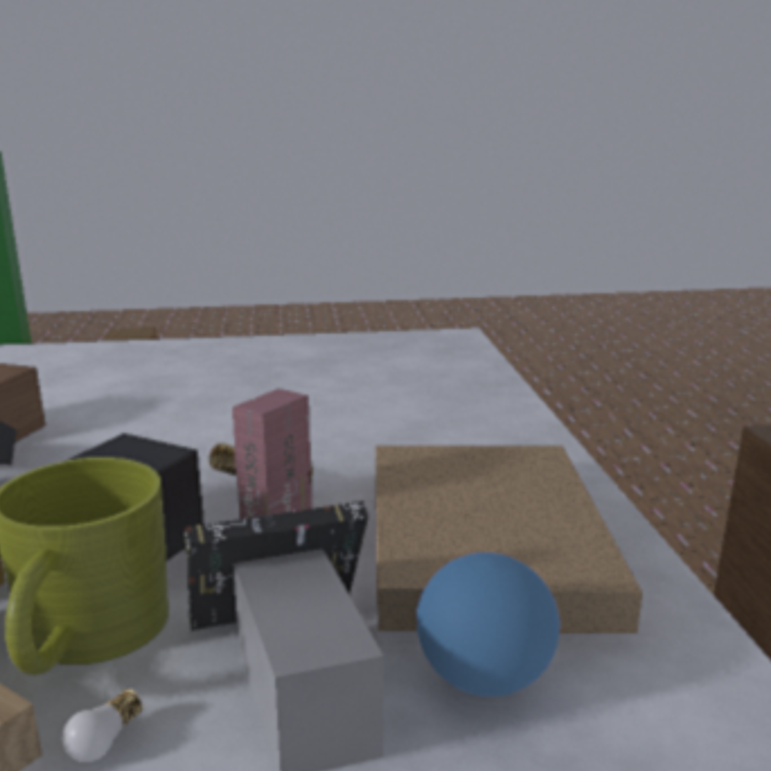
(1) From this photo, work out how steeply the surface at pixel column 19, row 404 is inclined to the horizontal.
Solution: About 90°
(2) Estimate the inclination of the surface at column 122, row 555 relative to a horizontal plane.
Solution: About 89°
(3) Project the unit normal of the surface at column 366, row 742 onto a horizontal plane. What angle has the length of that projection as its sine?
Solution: About 90°
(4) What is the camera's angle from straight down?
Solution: About 71°
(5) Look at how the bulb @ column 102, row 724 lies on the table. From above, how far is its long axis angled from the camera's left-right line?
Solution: About 60°
